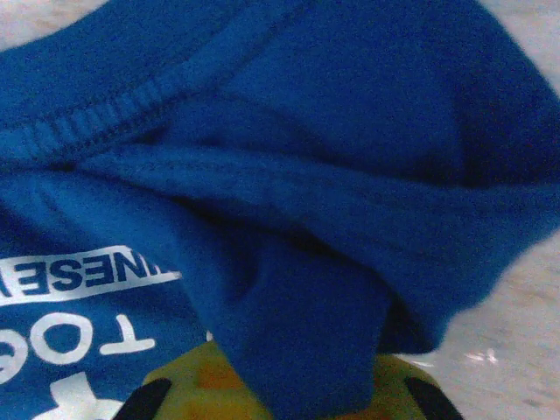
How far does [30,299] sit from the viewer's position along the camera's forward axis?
0.11 m

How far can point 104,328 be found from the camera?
0.11m

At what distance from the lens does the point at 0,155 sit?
9.5cm

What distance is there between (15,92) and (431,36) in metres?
0.11

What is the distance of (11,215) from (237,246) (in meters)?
0.07

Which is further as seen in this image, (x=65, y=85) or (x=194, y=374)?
(x=65, y=85)

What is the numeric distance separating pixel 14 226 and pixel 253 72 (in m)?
0.08

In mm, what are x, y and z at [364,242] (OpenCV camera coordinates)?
(22, 8, 92)

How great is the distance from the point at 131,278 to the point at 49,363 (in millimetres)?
45

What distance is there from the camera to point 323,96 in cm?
8.6

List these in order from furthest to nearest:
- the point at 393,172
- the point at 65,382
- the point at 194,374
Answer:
the point at 65,382 > the point at 393,172 > the point at 194,374

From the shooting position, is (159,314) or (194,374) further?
(159,314)

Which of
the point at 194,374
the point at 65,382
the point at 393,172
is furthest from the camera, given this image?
the point at 65,382

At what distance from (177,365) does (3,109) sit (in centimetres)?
8.5

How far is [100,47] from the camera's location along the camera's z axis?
9.0cm

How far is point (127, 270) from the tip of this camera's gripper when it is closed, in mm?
52

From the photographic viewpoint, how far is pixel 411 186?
8.9 cm

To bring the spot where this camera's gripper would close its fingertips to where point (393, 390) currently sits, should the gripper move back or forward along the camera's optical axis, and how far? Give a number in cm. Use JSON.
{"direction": "back", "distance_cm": 3.4}

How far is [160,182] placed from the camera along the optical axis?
9.6 centimetres

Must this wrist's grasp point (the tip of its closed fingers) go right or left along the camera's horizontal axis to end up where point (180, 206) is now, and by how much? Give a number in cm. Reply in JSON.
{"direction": "left", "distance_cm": 3.0}

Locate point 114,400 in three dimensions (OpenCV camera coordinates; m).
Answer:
(-0.058, 0.064, 0.117)

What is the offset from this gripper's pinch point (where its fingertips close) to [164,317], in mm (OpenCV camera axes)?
(-37, -2, 13)

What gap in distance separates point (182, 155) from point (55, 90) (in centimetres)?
3.9

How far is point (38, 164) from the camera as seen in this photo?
97mm

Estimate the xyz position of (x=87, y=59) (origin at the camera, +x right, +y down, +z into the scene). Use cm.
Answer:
(-5.2, -4.1, 9.1)

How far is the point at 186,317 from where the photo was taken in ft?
0.34
